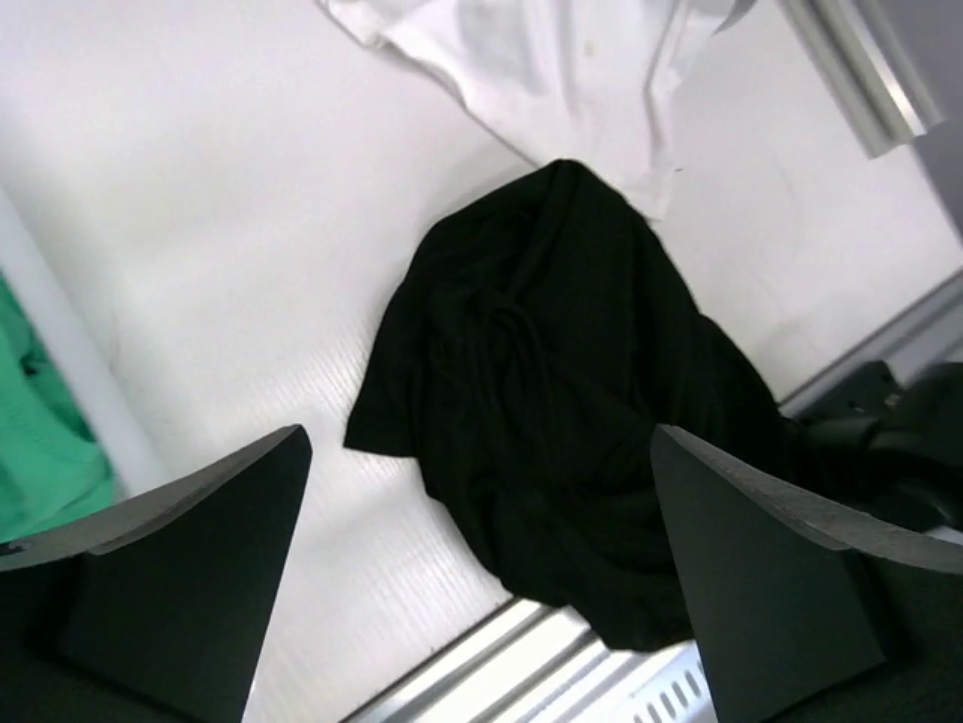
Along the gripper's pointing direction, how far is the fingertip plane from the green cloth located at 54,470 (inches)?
1.0 in
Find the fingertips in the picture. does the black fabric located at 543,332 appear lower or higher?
higher
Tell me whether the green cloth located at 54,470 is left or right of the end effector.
left
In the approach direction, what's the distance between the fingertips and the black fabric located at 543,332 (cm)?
14.7 cm
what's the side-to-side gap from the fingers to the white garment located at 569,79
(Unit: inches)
right 2.3 in
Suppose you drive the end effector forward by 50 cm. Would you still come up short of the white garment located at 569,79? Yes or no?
no
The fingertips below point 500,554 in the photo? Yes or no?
no
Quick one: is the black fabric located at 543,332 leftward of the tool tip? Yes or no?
no
